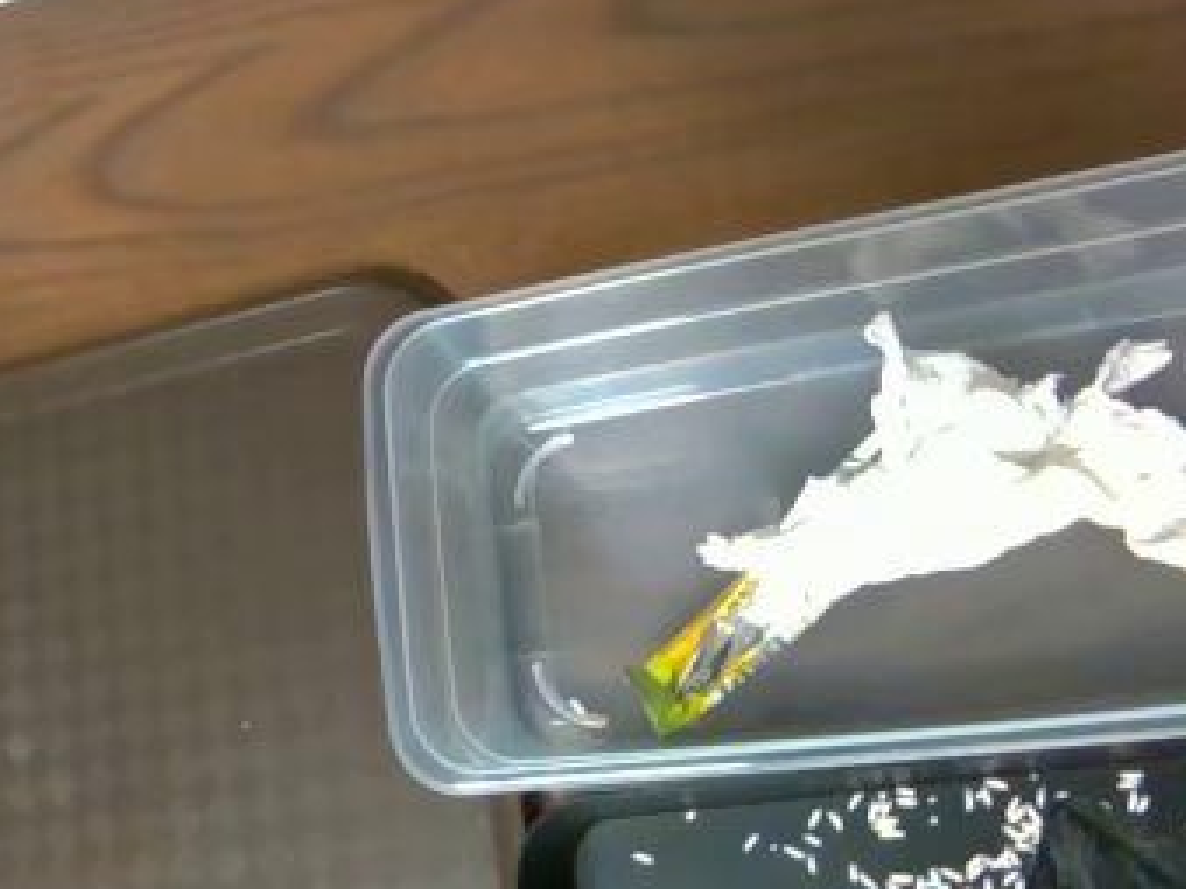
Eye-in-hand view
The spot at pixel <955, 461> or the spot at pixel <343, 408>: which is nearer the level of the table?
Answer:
the spot at pixel <343, 408>
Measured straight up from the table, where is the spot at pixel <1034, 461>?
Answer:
4.7 cm
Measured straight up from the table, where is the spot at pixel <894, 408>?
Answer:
5.7 cm
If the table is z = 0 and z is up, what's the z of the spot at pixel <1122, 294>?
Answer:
1.5 cm
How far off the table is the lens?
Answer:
38.7 cm
